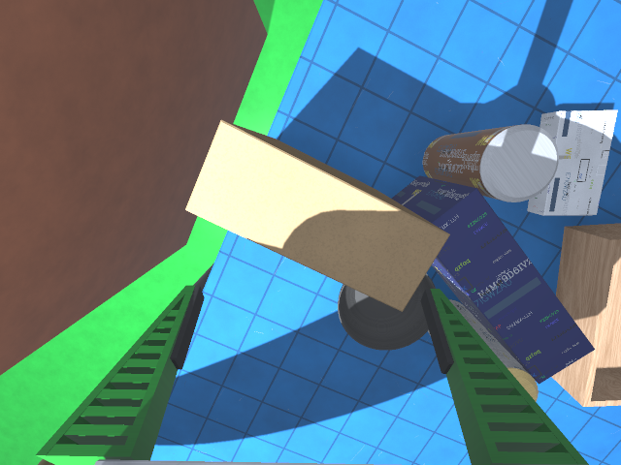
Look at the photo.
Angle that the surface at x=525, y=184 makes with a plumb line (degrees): 90
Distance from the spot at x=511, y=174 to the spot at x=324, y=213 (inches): 5.9
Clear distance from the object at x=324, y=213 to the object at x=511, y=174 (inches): 2.1
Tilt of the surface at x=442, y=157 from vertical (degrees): 0
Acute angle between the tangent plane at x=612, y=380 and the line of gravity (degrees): 0
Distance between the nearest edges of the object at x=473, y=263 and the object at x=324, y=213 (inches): 0.6
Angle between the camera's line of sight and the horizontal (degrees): 76
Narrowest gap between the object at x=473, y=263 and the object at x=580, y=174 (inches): 2.7
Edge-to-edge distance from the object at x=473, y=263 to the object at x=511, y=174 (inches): 0.2
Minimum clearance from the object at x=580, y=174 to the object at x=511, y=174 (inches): 2.7
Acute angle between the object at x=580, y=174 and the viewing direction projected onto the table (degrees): 5
